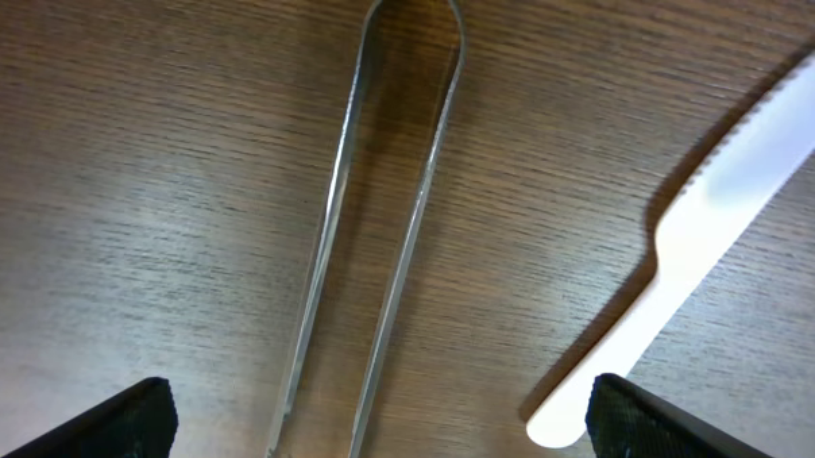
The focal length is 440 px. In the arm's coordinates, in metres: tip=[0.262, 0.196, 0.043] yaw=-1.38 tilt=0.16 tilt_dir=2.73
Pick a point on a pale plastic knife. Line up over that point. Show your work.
Pale plastic knife: at (765, 147)
Going straight down, the gripper lands at: (398, 256)
Offset right in the picture: about 0.092 m
Offset up in the picture: about 0.041 m
Picture right, in the arm's axes = (cos(yaw), sin(yaw)) = (cos(-1.38), sin(-1.38)) = (0.190, -0.982)
Picture up, in the arm's axes = (-sin(yaw), cos(yaw)) = (0.982, 0.190)
Move = offset right * picture right + offset up * picture up = 0.092 * (0.190, -0.982) + 0.041 * (0.982, 0.190) = (0.058, -0.083) m
Goal = tip + move = (0.262, 0.196) + (0.058, -0.083) = (0.320, 0.113) m
Distance to move = sqrt(0.058^2 + (-0.083)^2) = 0.101 m
Already lined up (within 0.02 m)? 0.101 >= 0.02, so no
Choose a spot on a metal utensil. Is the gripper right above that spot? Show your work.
Metal utensil: at (324, 241)
Going straight down, the gripper lands at: (398, 256)
Offset right in the picture: about -0.024 m
Offset up in the picture: about 0.004 m
Picture right, in the arm's axes = (cos(yaw), sin(yaw)) = (cos(-1.38), sin(-1.38)) = (0.190, -0.982)
Picture up, in the arm's axes = (-sin(yaw), cos(yaw)) = (0.982, 0.190)
Move = offset right * picture right + offset up * picture up = -0.024 * (0.190, -0.982) + 0.004 * (0.982, 0.190) = (-0.001, 0.024) m
Goal = tip + move = (0.262, 0.196) + (-0.001, 0.024) = (0.261, 0.220) m
Distance to move = sqrt((-0.001)^2 + 0.024^2) = 0.024 m
Lined up (within 0.02 m)? 0.024 >= 0.02, so no
